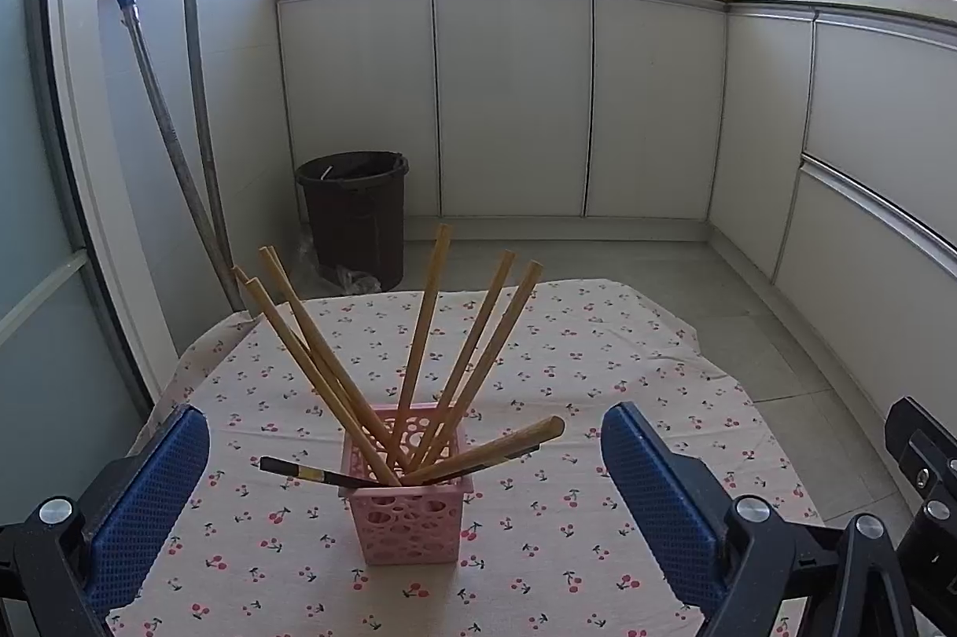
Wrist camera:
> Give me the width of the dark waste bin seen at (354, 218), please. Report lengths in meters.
0.22 m.
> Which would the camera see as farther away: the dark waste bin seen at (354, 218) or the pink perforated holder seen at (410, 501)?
The dark waste bin.
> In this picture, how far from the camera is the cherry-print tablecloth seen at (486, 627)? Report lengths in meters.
0.25 m.
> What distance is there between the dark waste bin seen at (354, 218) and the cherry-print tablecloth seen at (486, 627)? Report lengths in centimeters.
87 cm.
